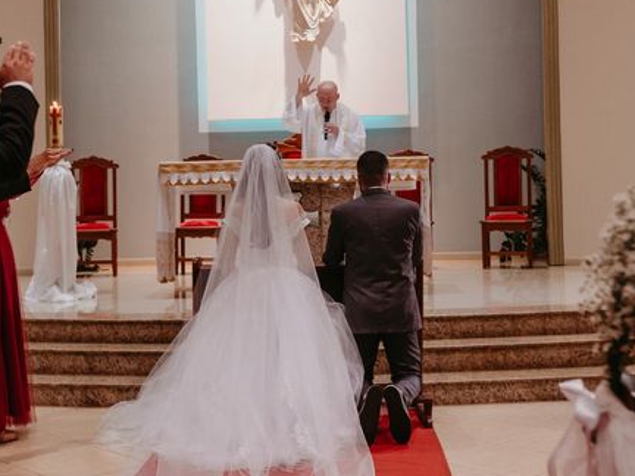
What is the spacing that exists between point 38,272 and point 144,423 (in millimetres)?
3199

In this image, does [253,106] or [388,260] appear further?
[253,106]

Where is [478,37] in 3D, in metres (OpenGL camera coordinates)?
(1.93, 2.40, -11.96)

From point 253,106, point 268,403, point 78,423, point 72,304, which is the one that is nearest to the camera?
point 268,403

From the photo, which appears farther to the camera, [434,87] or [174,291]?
[434,87]

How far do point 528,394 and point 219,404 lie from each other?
2.47 metres

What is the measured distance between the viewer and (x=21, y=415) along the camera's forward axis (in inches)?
223

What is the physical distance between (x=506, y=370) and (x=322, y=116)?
3271 millimetres

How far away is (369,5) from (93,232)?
4184mm

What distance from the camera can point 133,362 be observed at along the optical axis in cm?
687

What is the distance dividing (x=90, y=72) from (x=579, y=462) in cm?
1070

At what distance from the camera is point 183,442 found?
4701 millimetres

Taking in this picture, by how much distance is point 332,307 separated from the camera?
556cm

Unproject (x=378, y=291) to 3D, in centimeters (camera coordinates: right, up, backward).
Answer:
(33, -29, -554)

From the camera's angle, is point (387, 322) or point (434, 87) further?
point (434, 87)

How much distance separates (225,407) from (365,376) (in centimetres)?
107

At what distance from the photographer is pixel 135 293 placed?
29.4ft

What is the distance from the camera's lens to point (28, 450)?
217 inches

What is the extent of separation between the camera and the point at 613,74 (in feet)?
34.8

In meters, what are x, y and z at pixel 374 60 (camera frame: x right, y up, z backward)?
(0.66, 2.05, -11.54)

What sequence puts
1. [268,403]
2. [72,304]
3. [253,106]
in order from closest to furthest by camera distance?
[268,403] < [72,304] < [253,106]

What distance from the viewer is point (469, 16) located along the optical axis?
1195 centimetres

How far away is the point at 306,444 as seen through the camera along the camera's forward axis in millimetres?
4719
